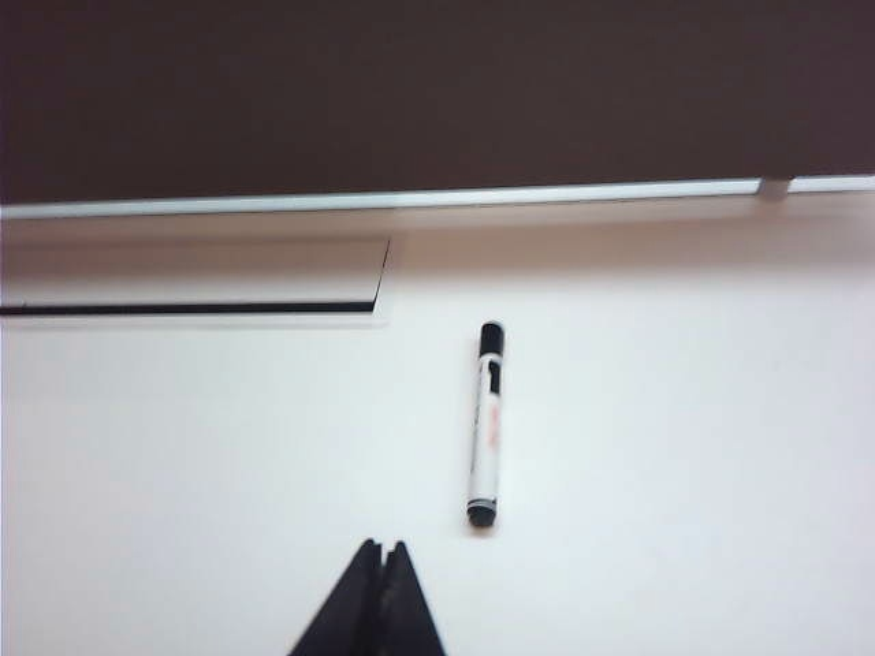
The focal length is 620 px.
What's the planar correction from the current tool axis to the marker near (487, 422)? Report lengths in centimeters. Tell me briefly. Move 2.9 centimeters to the right and 15.9 centimeters down.
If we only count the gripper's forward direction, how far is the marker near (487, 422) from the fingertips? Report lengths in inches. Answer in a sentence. Measured along the approach axis, the fingertips are short of the marker near (487, 422) by 8.7 inches.
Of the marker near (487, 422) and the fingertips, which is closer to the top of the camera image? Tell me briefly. The marker near (487, 422) is closer to the top edge than the fingertips.
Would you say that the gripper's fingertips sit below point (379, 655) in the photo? No.
